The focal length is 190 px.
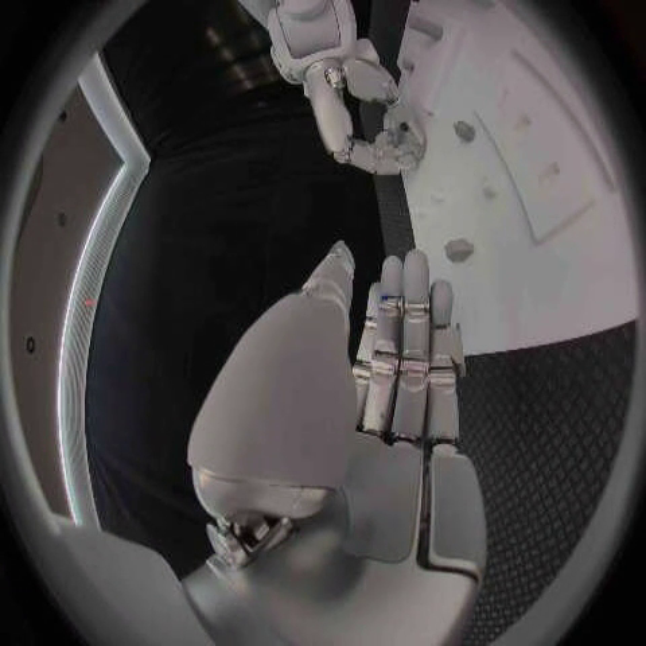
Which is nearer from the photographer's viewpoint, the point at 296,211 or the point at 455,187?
the point at 455,187

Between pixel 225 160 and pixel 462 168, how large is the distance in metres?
1.220

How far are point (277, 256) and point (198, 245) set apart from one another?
0.434 m

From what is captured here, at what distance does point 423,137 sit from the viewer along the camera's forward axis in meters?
0.168

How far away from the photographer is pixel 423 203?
0.200 m

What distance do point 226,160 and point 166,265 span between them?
1.974 ft

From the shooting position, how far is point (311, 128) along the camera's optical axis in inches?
33.87

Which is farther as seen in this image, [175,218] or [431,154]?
[175,218]

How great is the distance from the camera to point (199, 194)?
0.789 metres

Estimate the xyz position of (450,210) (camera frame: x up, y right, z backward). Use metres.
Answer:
(0.093, 0.128, -0.147)

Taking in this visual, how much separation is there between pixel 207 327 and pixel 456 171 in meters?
0.811

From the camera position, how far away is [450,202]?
0.475 ft

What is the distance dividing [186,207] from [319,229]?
31.45 inches

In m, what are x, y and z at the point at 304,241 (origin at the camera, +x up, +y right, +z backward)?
(0.272, -0.089, -0.725)

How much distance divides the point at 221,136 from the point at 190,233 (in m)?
0.667

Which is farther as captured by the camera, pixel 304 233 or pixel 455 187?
pixel 304 233

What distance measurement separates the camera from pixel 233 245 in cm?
72.6

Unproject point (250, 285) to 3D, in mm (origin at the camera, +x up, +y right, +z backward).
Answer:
(120, -305, -693)

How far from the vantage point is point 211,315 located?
66.4 cm

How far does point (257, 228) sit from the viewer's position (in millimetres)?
740

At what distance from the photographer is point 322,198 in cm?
76.4
